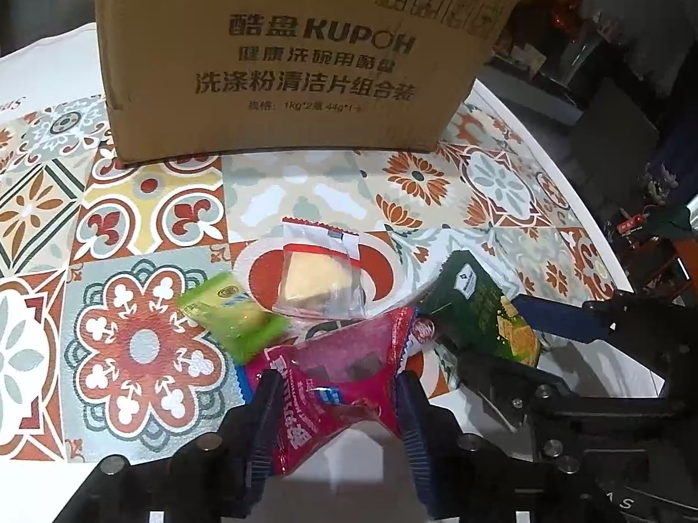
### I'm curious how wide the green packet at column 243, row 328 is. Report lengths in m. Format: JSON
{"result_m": 0.023}

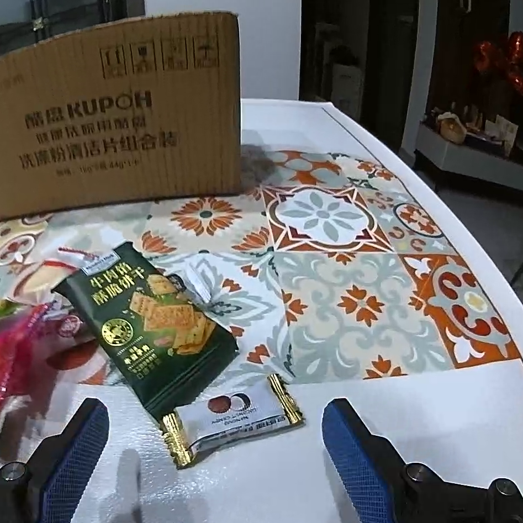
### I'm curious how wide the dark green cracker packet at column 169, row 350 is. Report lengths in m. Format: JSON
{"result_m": 0.047}

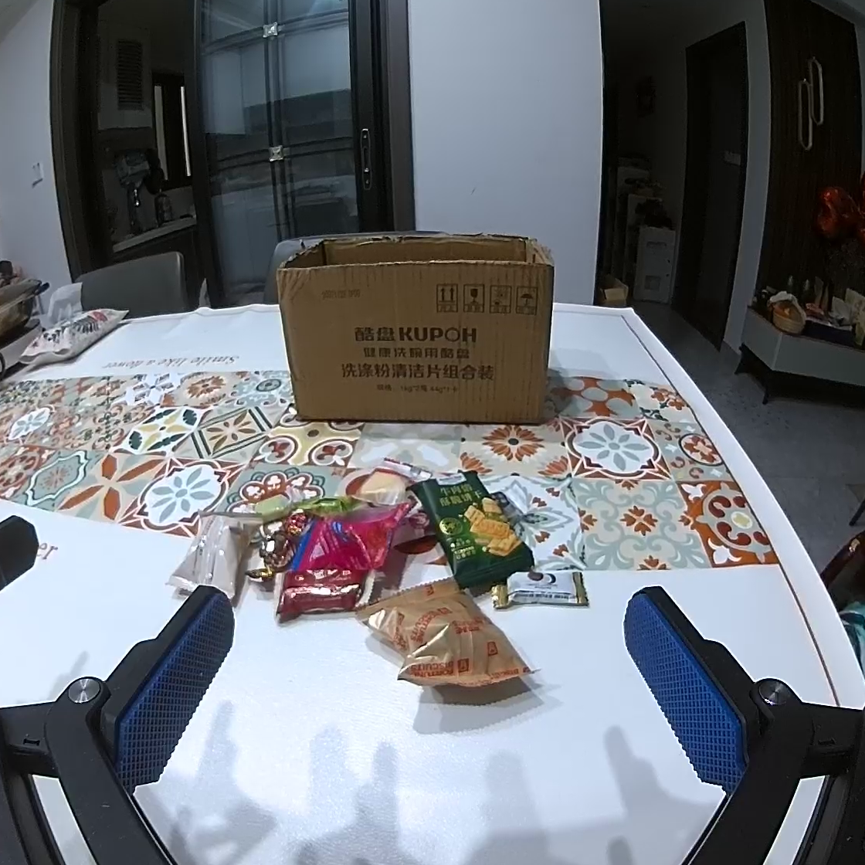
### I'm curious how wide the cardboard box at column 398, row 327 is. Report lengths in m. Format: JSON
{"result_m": 0.228}

